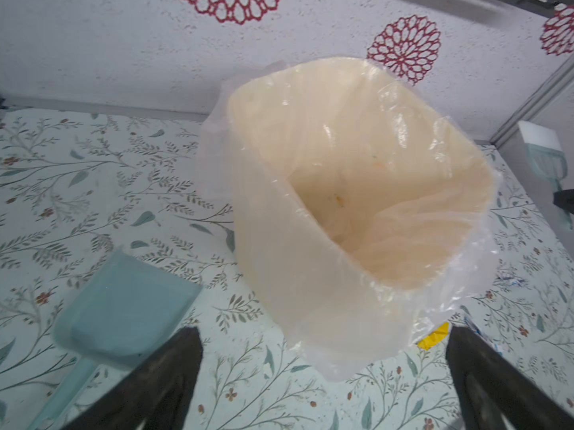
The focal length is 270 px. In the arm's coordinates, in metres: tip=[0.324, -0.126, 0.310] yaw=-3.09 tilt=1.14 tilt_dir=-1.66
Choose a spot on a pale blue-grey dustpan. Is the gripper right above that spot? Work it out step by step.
Pale blue-grey dustpan: at (118, 308)
Spot straight below the gripper: (251, 391)
Gap right in the image ≈ -0.173 m
Gap up in the image ≈ 0.078 m
Image right, in the arm's axes = (cos(yaw), sin(yaw)) = (cos(-3.09), sin(-3.09)) = (-0.999, -0.052)
Image up, in the arm's axes = (-sin(yaw), cos(yaw)) = (0.052, -0.999)
Move = gap right × image right + gap up × image up = -0.173 × (-0.999, -0.052) + 0.078 × (0.052, -0.999) = (0.177, -0.069) m
New position = tip + move = (0.324, -0.126) + (0.177, -0.069) = (0.501, -0.195) m
Length of the move = √(0.177² + (-0.069)²) = 0.190 m
Lined up (within 0.02 m)? 0.190 ≥ 0.02, so no
